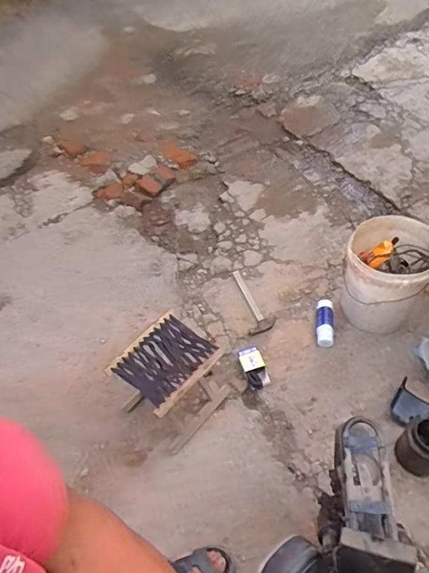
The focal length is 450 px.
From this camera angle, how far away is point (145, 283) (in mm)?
2069

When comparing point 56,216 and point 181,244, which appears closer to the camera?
point 181,244

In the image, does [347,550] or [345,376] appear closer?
[347,550]

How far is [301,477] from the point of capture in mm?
1460

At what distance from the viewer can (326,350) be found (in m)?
1.76

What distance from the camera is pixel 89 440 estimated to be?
1582 mm

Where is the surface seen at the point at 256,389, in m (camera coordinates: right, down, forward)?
(0.155, 0.384, 1.675)

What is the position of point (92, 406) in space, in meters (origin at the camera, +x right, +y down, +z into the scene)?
(-0.455, 0.446, 1.672)

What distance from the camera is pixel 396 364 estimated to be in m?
1.73

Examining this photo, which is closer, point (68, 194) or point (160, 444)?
point (160, 444)

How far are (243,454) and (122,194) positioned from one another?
1.62 m

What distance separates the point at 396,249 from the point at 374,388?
1.723ft

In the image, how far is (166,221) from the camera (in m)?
2.39

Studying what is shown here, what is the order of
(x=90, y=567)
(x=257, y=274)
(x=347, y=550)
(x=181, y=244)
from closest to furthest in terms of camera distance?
(x=90, y=567)
(x=347, y=550)
(x=257, y=274)
(x=181, y=244)

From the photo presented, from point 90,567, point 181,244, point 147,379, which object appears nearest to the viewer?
point 90,567

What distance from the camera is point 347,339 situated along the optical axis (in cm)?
180.4

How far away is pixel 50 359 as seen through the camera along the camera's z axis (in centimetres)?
184.3

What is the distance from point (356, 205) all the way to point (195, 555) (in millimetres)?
1753

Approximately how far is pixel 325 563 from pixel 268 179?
6.547 ft

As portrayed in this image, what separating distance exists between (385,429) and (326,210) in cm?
115.9

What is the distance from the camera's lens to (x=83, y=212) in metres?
2.51

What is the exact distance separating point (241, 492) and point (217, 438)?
7.59 inches

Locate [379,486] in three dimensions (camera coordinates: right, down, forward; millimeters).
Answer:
(311, 376, 848)
